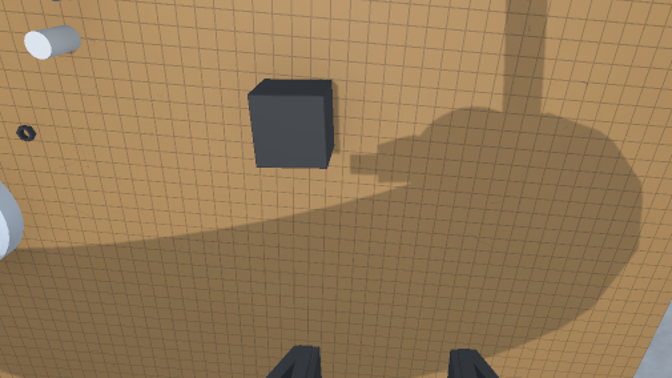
How would the gripper need to translate, in its own coordinates, for its tips to touch the cube?
A: left by 57mm, up by 1mm, forward by 202mm
B: right by 57mm, up by 1mm, forward by 202mm
Answer: A: left by 57mm, up by 1mm, forward by 202mm
Across and up/down, how far is the cap from where the TCP is pointing?
A: left by 196mm, up by 42mm
B: left by 196mm, down by 42mm
C: right by 196mm, down by 42mm
D: right by 196mm, up by 42mm
Answer: A: left by 196mm, up by 42mm
Give the horizontal offset in the image from the fingertips to the nut.
A: right by 254mm
B: left by 254mm
Answer: B: left by 254mm
Please find the distance between the point at (475, 121) and the gripper's fingertips.
A: 132mm
B: 486mm
C: 69mm
D: 253mm
Answer: D: 253mm
Give me the depth of the cap.
A: 1333mm
B: 794mm
C: 473mm
D: 282mm
Answer: D: 282mm
How far must the end effector move forward until its tips are level with the nut?
A: 244mm
B: 141mm
Answer: A: 244mm
Where's the point at (582, 144) relative to the claw, left or right?
A: left
B: right
Answer: B: right
